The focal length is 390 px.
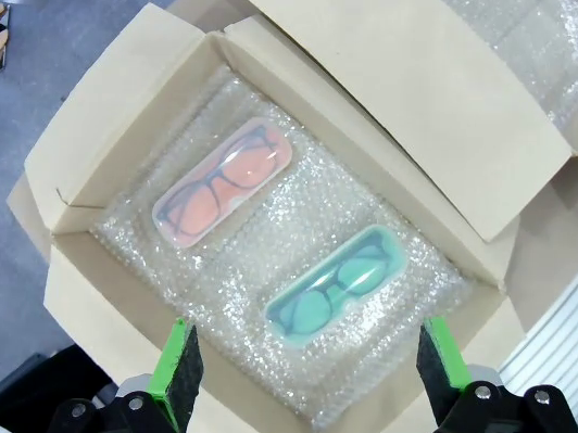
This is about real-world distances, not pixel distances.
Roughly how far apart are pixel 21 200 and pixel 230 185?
0.943ft

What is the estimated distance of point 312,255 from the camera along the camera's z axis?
41.2cm

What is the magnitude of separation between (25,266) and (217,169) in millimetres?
1464

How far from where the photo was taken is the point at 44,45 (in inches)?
54.67

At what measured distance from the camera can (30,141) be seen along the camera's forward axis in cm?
140.0

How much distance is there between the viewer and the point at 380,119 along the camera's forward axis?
0.337 meters

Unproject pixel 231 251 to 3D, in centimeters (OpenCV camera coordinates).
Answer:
(-6.2, 3.8, 42.4)

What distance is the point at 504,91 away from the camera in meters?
0.292

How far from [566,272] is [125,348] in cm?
51.3

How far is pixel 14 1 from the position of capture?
139.2 cm

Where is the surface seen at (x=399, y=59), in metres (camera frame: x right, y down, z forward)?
(0.096, -0.138, 0.318)

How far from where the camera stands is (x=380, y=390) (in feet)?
1.221

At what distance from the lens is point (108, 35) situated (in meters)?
1.367

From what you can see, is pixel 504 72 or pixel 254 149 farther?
pixel 254 149

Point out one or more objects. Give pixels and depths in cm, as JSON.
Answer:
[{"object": "mint green translucent eyeglass case", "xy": [334, 285], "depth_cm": 37.8}]

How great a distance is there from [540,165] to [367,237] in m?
0.178

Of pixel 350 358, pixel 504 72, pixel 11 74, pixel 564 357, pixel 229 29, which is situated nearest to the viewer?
pixel 504 72

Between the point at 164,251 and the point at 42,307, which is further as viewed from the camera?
the point at 42,307
